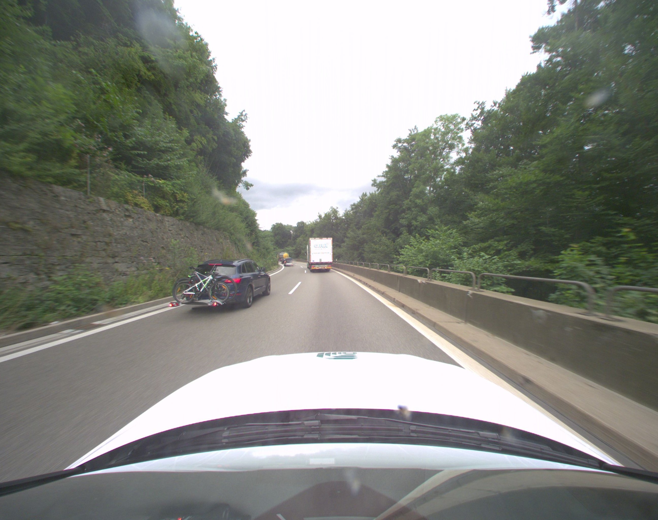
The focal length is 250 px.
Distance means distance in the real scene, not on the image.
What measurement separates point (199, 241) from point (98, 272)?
760 centimetres

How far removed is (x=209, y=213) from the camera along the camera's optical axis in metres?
16.5

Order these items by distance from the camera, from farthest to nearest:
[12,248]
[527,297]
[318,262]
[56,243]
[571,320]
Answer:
1. [318,262]
2. [56,243]
3. [12,248]
4. [527,297]
5. [571,320]

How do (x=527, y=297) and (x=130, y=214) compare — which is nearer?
(x=527, y=297)

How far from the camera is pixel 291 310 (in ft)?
24.2

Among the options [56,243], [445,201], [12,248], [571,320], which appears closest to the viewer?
[571,320]

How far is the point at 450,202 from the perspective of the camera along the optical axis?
101 feet

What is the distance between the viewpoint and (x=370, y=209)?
189ft

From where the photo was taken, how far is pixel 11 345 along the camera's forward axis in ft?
15.5

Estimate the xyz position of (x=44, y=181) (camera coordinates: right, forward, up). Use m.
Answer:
(-8.34, 7.11, 2.20)

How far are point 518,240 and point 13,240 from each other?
948 inches

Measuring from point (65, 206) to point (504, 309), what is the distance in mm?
11835

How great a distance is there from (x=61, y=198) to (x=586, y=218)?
20.6 meters

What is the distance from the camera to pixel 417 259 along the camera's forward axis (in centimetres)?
1887

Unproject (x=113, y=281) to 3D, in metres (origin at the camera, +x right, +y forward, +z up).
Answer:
(-7.52, 8.40, -0.79)

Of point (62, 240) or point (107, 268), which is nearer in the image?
point (62, 240)

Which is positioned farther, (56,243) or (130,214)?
(130,214)

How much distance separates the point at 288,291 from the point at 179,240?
18.1 feet

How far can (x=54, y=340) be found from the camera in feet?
16.7

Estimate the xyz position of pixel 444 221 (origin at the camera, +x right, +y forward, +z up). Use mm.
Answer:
(12574, 27807, 4181)

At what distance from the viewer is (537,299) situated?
408 centimetres

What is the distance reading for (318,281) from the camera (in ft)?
54.8

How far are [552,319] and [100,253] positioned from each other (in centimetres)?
1185
